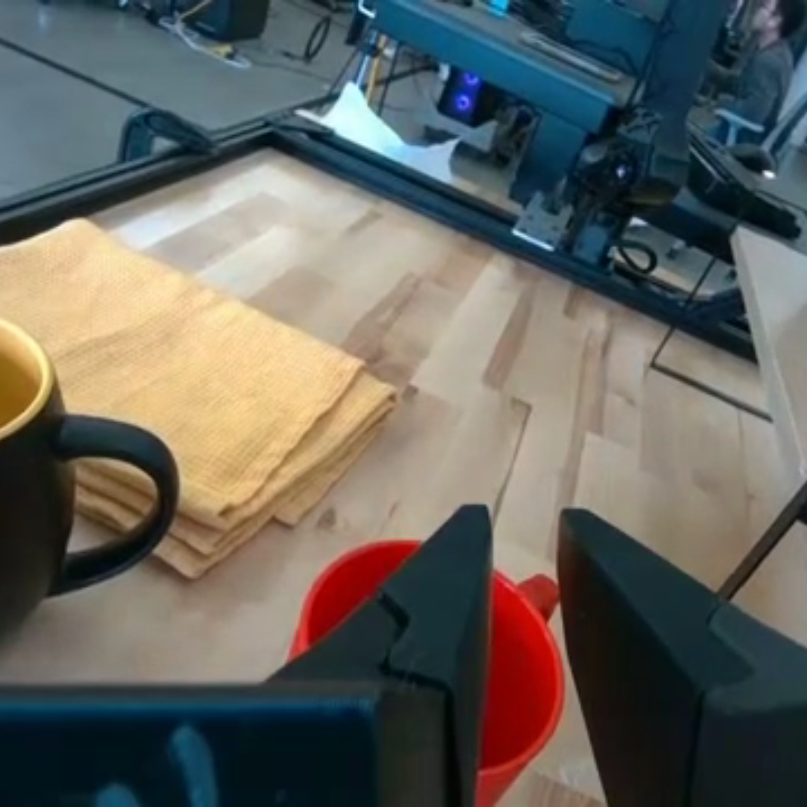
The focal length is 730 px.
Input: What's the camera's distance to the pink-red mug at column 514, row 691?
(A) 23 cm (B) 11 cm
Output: A
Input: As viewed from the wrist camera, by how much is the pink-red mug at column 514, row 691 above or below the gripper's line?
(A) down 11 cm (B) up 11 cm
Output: A
